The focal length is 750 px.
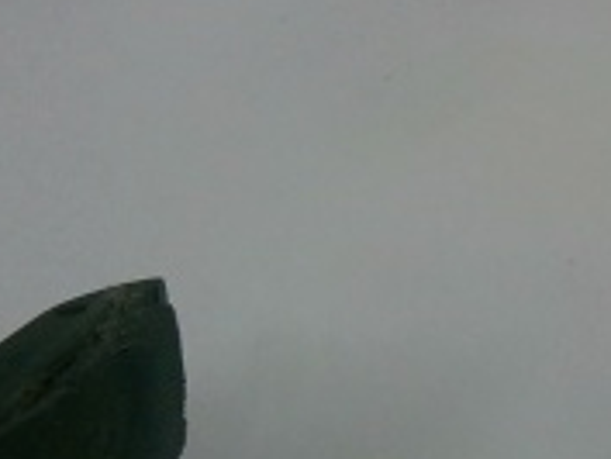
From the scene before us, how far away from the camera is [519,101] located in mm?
224

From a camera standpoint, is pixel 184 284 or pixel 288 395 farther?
pixel 184 284

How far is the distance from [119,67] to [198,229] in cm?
7.0

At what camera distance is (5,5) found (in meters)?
0.259

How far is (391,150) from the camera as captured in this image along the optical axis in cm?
20.9

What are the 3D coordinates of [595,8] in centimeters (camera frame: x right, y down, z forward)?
(10.4, -8.1, 26.1)

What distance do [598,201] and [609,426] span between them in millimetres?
70

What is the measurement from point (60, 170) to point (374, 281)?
0.085 m

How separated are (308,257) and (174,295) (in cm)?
3.1

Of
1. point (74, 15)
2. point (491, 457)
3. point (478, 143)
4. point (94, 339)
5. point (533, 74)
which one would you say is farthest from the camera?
point (74, 15)

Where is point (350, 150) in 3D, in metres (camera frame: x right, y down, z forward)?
(0.013, -0.022, 0.209)

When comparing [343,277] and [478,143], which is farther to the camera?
[478,143]

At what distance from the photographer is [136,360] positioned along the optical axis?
0.080m

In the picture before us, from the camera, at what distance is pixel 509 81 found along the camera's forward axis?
0.758 feet

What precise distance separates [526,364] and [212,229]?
82 mm

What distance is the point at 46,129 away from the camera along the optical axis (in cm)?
21.8

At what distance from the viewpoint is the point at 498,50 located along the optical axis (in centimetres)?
24.3

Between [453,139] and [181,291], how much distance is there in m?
0.086

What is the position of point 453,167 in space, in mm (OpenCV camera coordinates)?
(41, -17, 204)

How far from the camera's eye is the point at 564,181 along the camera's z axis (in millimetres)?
200

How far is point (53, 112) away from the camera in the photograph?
0.729ft

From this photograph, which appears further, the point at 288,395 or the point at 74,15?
the point at 74,15

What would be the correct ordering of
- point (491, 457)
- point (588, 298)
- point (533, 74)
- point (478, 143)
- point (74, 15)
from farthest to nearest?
point (74, 15), point (533, 74), point (478, 143), point (588, 298), point (491, 457)
